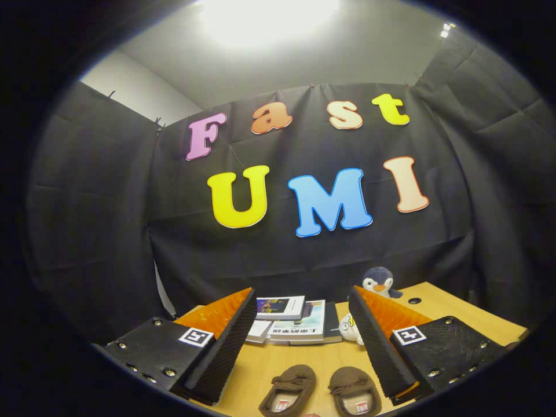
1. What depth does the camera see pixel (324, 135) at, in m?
around 0.772 meters
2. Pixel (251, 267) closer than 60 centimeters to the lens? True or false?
false
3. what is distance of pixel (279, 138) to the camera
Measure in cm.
around 81.5 centimeters
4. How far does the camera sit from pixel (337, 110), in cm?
around 76.8 centimeters
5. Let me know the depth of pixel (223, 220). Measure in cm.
around 82.7 centimeters
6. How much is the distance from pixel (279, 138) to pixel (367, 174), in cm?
around 44.0 centimeters
